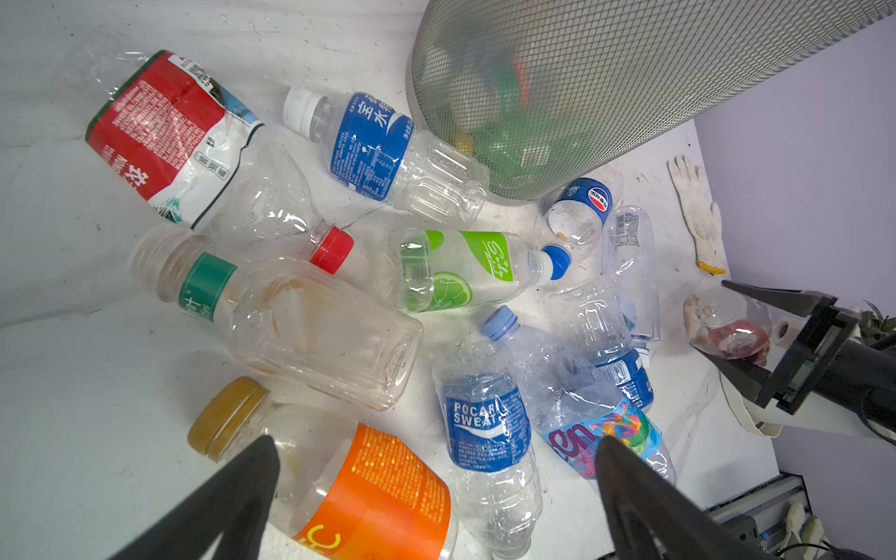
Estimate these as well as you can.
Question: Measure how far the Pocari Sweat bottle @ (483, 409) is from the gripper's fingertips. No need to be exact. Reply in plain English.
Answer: Around 0.13 m to the Pocari Sweat bottle @ (483, 409).

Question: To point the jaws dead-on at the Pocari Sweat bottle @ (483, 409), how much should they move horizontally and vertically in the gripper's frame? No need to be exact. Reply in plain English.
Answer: To line the gripper up with the Pocari Sweat bottle @ (483, 409) in its own frame, it should move 0.03 m to the right and 0.08 m down.

